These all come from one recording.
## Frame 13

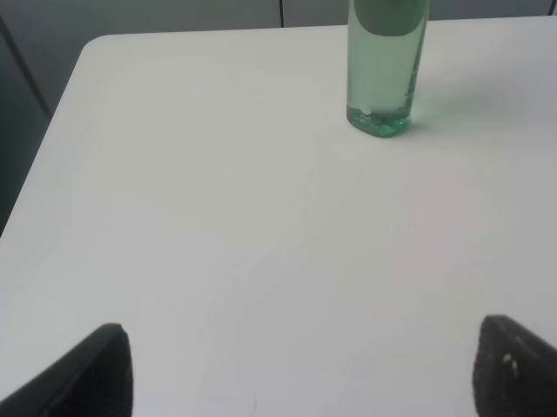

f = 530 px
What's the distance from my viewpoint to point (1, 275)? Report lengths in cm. roughly 44.3 centimetres
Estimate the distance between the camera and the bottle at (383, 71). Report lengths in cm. roughly 47.7 centimetres
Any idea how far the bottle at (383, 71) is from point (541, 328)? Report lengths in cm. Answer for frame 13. roughly 25.1 centimetres
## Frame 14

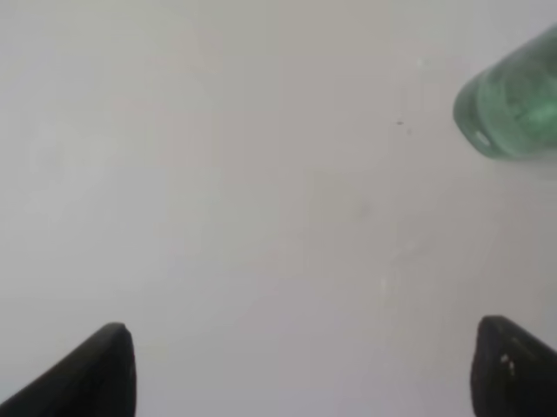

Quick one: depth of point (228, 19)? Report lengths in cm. roughly 38.4 centimetres
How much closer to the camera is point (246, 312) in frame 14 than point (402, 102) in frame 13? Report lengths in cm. 12.1 centimetres
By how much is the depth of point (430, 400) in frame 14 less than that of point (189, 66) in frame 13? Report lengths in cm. 21.8 centimetres
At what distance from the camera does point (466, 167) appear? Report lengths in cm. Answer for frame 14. roughly 38.9 centimetres
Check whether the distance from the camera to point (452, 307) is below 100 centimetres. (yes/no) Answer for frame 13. yes
